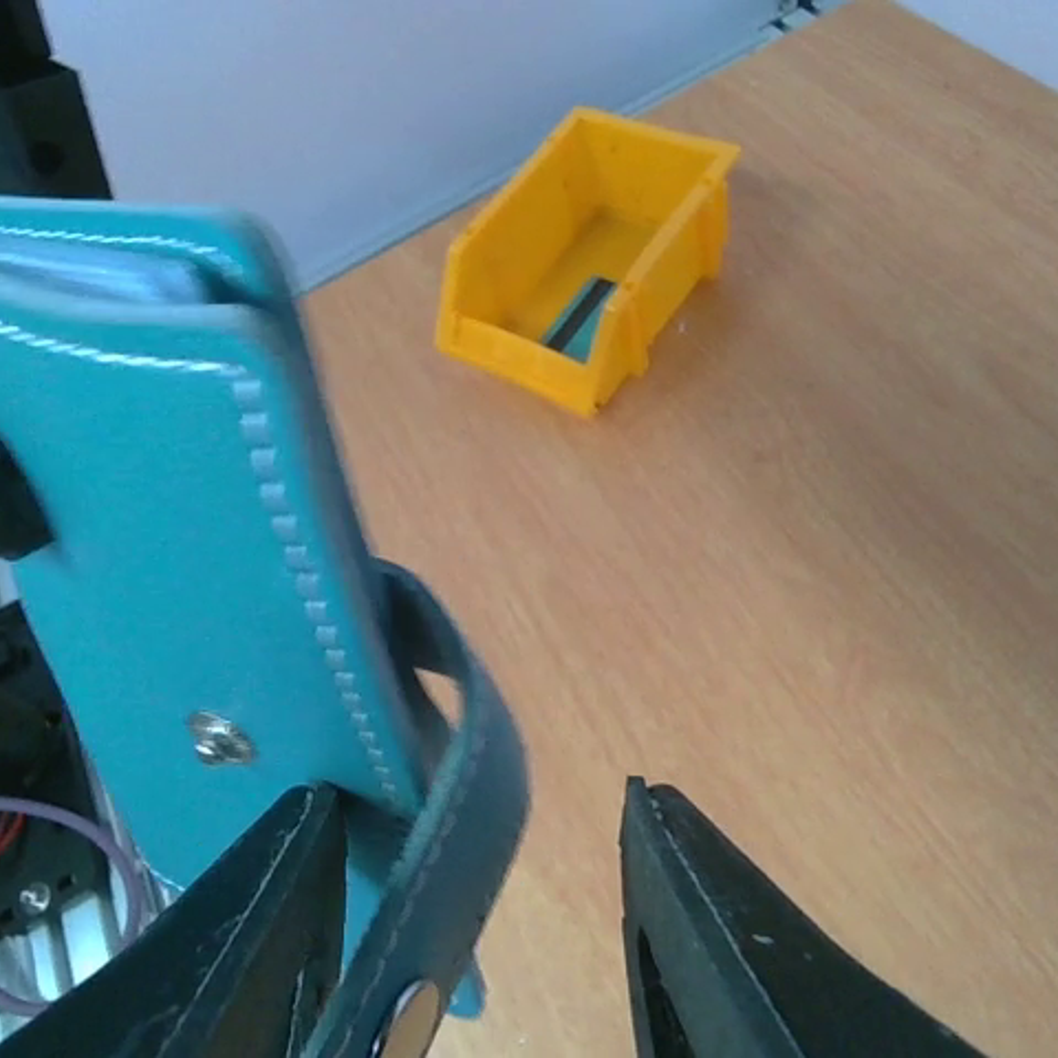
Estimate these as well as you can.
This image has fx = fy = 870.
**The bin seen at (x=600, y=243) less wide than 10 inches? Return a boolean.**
true

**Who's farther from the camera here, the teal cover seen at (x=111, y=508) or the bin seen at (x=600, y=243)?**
The farther one is the bin.

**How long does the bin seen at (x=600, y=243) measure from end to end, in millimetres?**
Looks like 188 millimetres.

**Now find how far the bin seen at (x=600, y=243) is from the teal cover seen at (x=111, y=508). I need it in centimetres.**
roughly 56.2 centimetres

